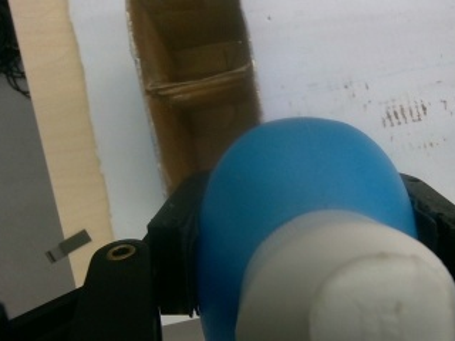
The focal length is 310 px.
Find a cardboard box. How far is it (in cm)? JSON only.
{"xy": [188, 33], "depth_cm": 39.3}
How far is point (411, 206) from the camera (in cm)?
9.4
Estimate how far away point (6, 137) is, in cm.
109.9
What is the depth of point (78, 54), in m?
0.450
